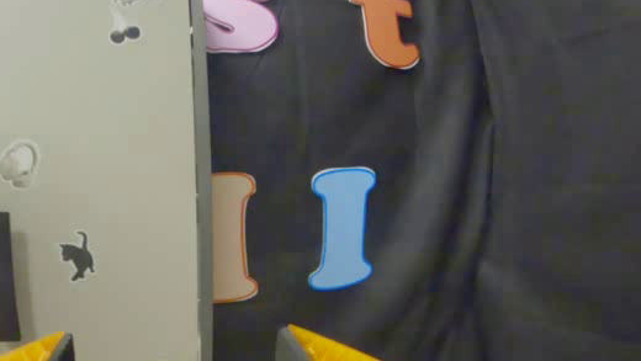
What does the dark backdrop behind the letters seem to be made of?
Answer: Black fabric
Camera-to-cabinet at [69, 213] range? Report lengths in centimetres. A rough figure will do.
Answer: 36
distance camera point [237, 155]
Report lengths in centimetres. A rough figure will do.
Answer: 80
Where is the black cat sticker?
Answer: The black cat sticker is on the pale grey panel at the left.
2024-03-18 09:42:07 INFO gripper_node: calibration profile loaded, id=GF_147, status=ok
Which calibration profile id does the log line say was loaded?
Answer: The log line says profile GF_147 was loaded.
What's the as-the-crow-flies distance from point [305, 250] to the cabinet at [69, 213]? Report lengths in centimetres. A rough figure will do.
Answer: 57
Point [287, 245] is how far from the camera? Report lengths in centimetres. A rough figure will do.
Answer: 85
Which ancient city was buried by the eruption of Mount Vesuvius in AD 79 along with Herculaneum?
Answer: Pompeii was buried along with Herculaneum in that eruption.
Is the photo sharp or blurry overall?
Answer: Blurry
